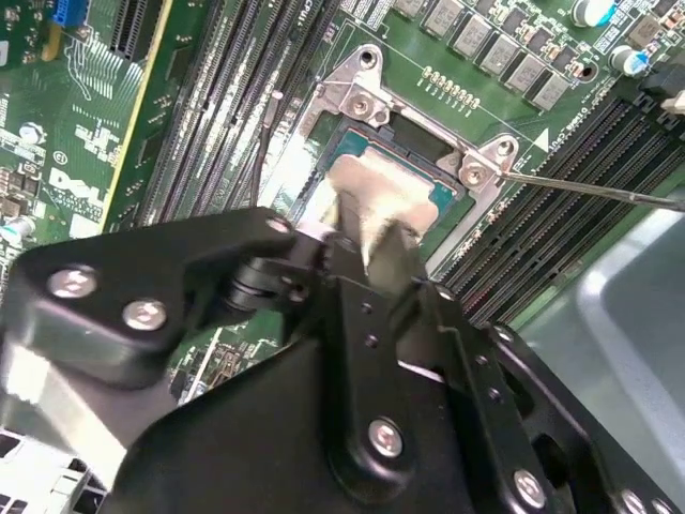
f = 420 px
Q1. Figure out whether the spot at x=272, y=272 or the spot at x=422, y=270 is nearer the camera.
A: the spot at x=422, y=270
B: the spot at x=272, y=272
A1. B

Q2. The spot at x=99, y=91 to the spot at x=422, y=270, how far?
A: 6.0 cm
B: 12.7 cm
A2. B

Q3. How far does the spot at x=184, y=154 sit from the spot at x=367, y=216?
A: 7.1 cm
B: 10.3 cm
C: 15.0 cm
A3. A

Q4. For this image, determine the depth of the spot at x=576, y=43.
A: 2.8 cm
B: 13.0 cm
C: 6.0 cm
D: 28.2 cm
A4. B

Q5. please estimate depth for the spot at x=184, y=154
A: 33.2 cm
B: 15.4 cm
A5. B

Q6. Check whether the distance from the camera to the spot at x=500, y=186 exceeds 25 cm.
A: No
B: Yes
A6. A

